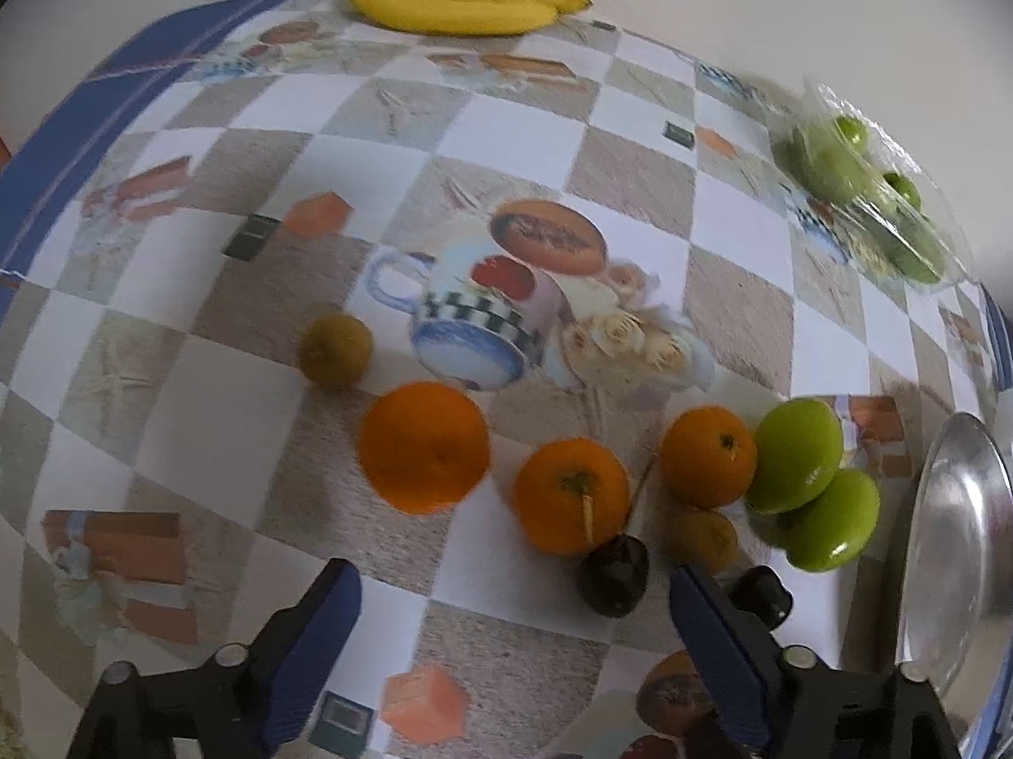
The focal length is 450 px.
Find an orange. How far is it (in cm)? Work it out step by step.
Pixel: (424, 451)
Edges: (367, 477), (481, 416)
Apparent size = sqrt((481 - 367)^2 + (477 - 416)^2) = 129 px
Physical size ≈ 3.8 cm
Depth = focal length * physical size / apparent size = 450 * 3.8 / 129 = 13.3 cm
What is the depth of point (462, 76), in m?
0.203
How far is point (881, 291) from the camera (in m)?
0.221
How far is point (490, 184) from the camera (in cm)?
18.4
